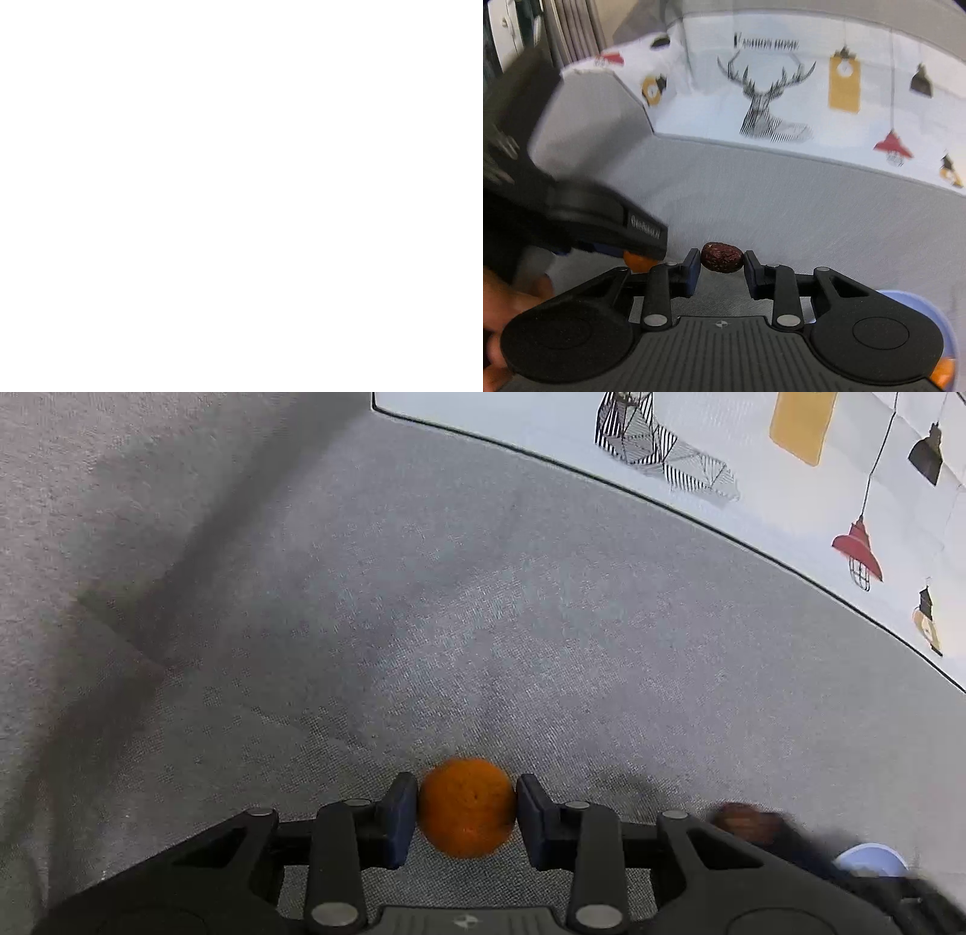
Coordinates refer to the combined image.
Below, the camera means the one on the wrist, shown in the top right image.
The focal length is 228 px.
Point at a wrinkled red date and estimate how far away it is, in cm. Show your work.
Pixel: (722, 261)
Edges: (718, 272), (725, 243)
Size in the image = √((725 - 718)² + (272 - 243)²) = 30 px
True size ≈ 1.9 cm
Depth = focal length × true size / size in the image = 228 × 1.9 / 30 = 14.4 cm
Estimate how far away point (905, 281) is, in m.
0.172
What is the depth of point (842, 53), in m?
0.312
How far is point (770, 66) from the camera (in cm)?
37.6
